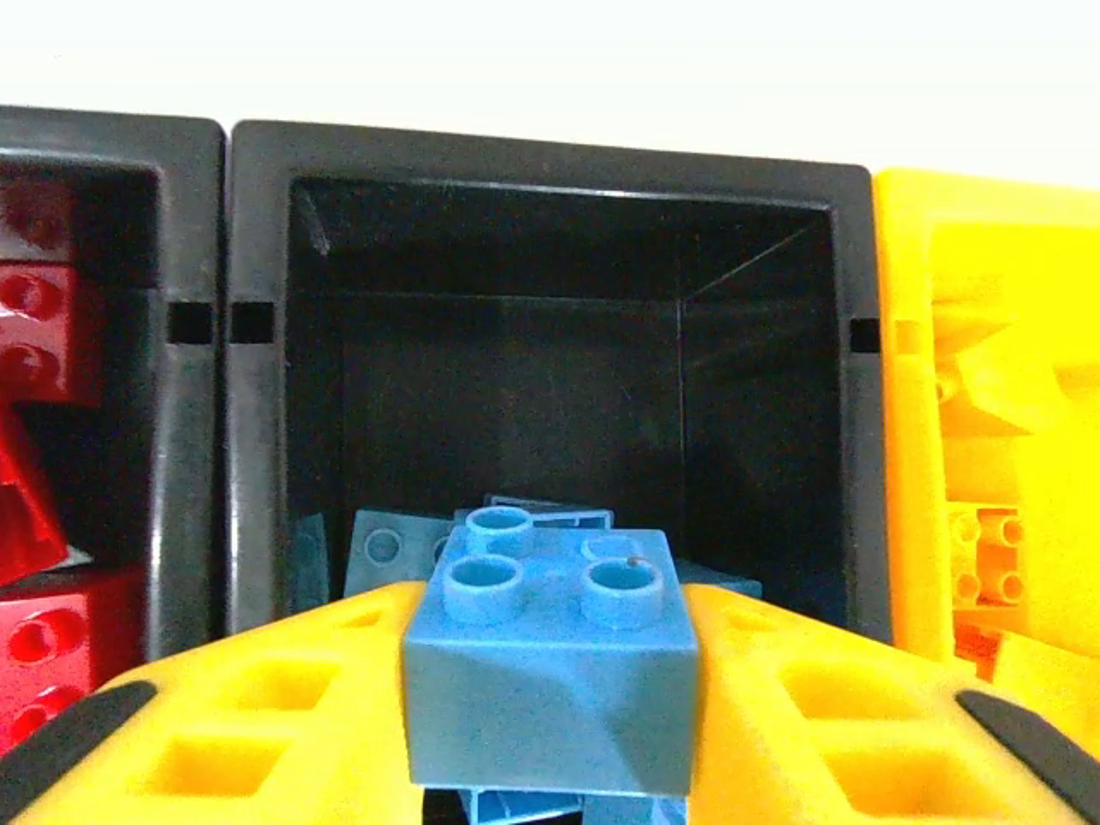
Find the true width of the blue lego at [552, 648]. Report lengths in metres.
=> 0.032
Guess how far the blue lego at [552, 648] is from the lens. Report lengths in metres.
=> 0.072
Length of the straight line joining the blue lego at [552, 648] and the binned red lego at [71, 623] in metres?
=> 0.114
